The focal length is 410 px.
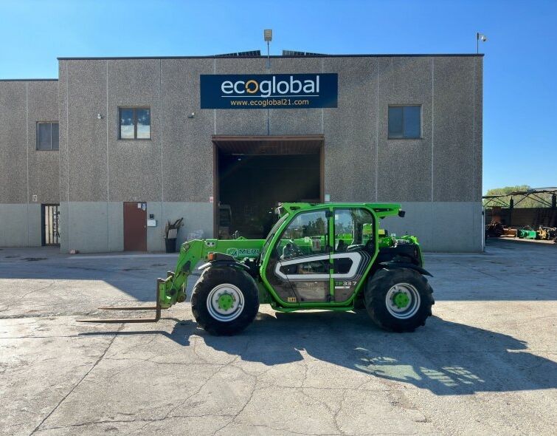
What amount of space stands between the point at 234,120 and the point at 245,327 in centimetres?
1388

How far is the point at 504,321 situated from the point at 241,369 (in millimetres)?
4672

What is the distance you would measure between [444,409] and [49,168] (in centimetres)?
2269

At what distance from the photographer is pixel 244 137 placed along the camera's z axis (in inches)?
721

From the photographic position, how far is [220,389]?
423cm

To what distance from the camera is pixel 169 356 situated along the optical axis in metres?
5.20

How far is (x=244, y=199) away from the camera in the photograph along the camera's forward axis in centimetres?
3375

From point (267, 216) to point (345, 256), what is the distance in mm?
25886

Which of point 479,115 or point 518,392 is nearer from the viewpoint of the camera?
point 518,392

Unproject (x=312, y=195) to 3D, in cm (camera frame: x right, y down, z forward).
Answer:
(267, -177, 3259)

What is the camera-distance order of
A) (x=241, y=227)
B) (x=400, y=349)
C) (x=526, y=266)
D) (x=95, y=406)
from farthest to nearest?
1. (x=241, y=227)
2. (x=526, y=266)
3. (x=400, y=349)
4. (x=95, y=406)

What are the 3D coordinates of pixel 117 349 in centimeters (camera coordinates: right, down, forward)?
(-212, 174, 546)

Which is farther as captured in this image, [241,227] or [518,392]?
[241,227]

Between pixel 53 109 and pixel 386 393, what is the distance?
2284 centimetres

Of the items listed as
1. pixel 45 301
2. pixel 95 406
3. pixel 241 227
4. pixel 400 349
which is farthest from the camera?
pixel 241 227

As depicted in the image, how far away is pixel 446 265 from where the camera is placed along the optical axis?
14109 millimetres

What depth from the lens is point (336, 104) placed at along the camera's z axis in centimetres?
1834

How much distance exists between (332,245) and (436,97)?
1480 centimetres

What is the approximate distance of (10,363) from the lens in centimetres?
497

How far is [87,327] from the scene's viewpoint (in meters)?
6.54

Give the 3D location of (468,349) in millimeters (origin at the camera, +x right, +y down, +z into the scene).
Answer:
(2501, 1727, 5469)

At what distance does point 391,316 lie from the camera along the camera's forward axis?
6.06 meters

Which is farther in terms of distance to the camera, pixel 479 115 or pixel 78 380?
pixel 479 115
